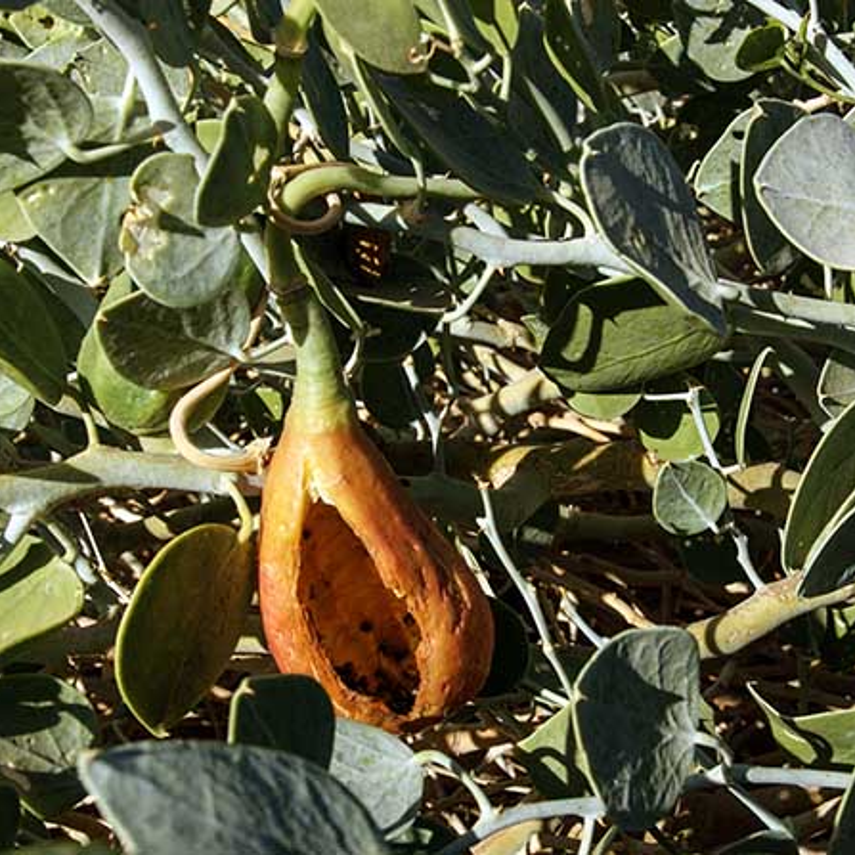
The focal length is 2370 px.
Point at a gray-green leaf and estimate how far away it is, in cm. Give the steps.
Location: (651, 217)
Edges: (601, 131), (720, 333)
Apparent size = sqrt((720 - 601)^2 + (333 - 131)^2) = 234 px
Physical size: about 3.8 cm
Depth = focal length * physical size / apparent size = 2370 * 3.8 / 234 = 38.5 cm
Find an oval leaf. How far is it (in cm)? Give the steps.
Location: (184, 624)
Edges: (142, 722), (226, 526)
Apparent size = sqrt((226 - 142)^2 + (722 - 526)^2) = 213 px
Physical size: about 3.6 cm
Depth = focal length * physical size / apparent size = 2370 * 3.6 / 213 = 40.1 cm
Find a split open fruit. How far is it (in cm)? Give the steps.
Location: (360, 561)
Edges: (287, 301), (417, 722)
Apparent size = sqrt((417 - 287)^2 + (722 - 301)^2) = 441 px
Physical size: about 7.3 cm
Depth = focal length * physical size / apparent size = 2370 * 7.3 / 441 = 39.2 cm
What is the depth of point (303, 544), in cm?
39.4
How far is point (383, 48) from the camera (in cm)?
36.8
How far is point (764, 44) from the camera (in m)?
0.475
